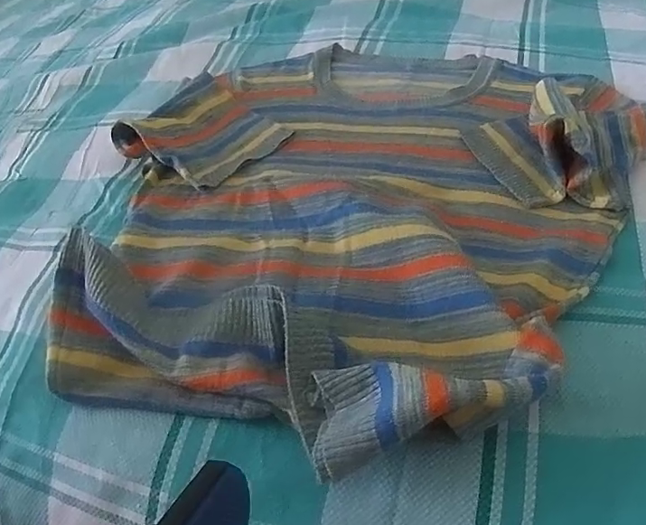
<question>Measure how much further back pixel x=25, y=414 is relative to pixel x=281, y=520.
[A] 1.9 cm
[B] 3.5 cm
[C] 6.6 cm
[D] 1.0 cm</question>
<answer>[C] 6.6 cm</answer>
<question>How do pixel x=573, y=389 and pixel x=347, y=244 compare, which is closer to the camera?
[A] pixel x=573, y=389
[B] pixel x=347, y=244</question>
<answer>[A] pixel x=573, y=389</answer>
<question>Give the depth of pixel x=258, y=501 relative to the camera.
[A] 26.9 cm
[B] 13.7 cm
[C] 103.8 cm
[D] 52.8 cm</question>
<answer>[A] 26.9 cm</answer>
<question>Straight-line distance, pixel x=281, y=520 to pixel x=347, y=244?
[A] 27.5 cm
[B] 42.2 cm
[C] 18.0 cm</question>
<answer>[C] 18.0 cm</answer>
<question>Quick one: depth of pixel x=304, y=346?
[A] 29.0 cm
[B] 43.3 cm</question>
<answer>[A] 29.0 cm</answer>
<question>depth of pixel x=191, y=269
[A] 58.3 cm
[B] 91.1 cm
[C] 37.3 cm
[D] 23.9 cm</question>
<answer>[C] 37.3 cm</answer>
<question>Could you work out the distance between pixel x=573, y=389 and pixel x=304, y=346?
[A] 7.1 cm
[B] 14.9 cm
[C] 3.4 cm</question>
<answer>[B] 14.9 cm</answer>
